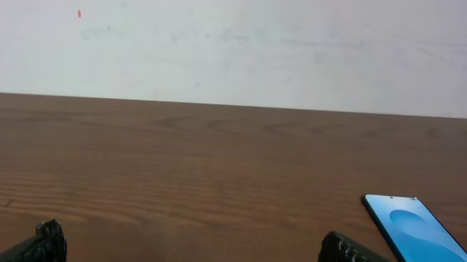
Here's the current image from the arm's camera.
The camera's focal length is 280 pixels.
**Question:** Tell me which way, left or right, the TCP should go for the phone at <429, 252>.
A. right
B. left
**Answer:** A. right

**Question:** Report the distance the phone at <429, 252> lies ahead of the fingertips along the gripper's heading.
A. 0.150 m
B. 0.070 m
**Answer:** A. 0.150 m

